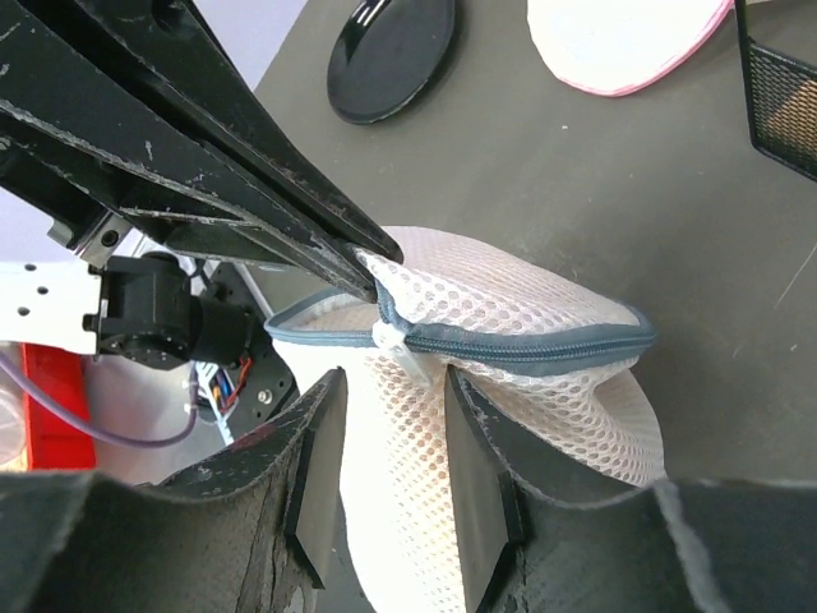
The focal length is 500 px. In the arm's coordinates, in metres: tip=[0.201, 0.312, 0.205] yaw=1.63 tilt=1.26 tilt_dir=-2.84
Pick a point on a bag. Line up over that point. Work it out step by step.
Bag: at (545, 345)
Spot straight below the gripper: (397, 378)
Error right in the picture ≈ 0.043 m
Error up in the picture ≈ 0.005 m
Picture right, in the arm's axes = (cos(yaw), sin(yaw)) = (cos(1.63), sin(1.63)) = (-0.059, 0.998)
Picture up, in the arm's axes = (-sin(yaw), cos(yaw)) = (-0.998, -0.059)
Move = error right · picture right + error up · picture up = 0.043 · (-0.059, 0.998) + 0.005 · (-0.998, -0.059) = (-0.008, 0.043) m
Target = tip + move = (0.201, 0.312) + (-0.008, 0.043) = (0.193, 0.355) m
Length of the move = √((-0.008)² + 0.043²) = 0.044 m
Lined up already (within 0.02 m)? 0.044 ≥ 0.02, so no
